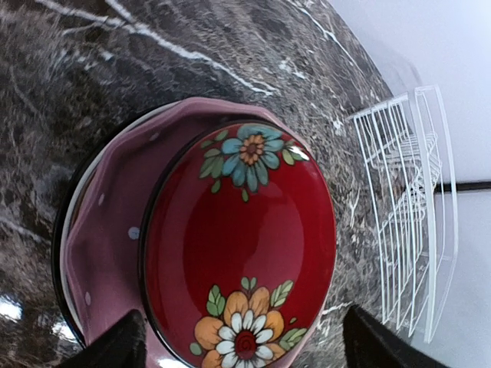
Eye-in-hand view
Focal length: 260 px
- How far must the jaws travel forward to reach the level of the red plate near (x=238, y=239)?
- about 6.4 cm
